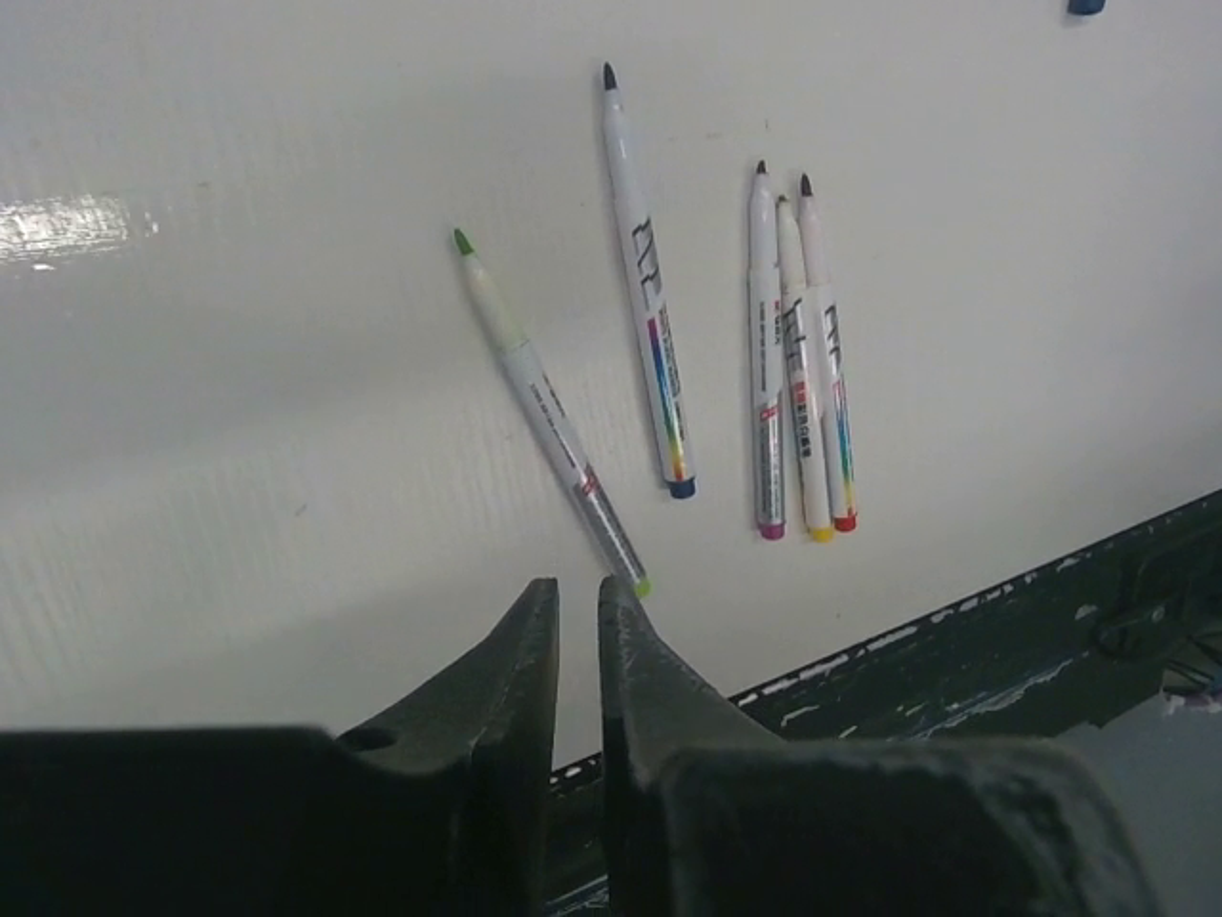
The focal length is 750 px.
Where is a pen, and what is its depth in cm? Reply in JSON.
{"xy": [524, 371], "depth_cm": 22.1}
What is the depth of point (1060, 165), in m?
0.293
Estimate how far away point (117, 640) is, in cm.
19.8
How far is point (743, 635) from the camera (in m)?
0.296
